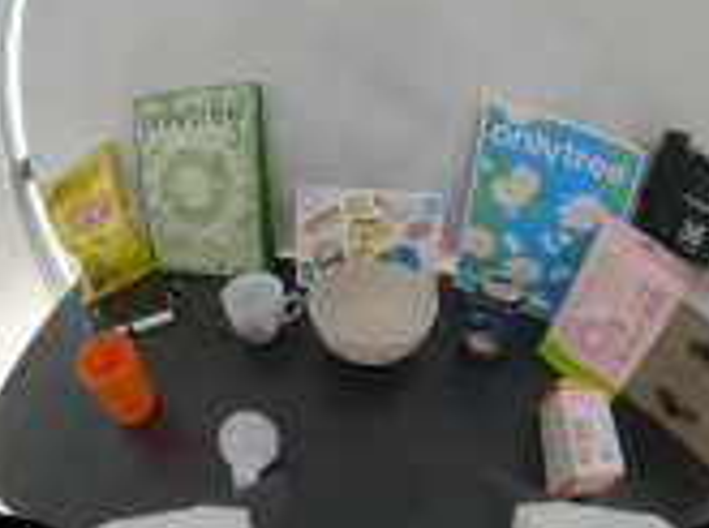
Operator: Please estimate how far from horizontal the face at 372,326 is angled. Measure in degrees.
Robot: 6°
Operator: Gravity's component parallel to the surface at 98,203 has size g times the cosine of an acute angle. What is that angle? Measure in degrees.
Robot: 30°
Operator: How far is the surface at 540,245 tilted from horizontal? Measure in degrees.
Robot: 89°
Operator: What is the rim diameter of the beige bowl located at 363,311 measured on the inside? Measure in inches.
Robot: 5.5 inches
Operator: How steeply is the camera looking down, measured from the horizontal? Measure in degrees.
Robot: 35°
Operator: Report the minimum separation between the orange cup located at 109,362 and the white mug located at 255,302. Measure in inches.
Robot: 4.5 inches
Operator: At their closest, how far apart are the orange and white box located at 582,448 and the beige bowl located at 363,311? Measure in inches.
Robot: 5.8 inches
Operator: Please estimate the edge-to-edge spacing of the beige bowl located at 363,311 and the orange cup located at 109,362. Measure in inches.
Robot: 7.4 inches
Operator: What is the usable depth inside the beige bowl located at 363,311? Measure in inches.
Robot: 2.6 inches
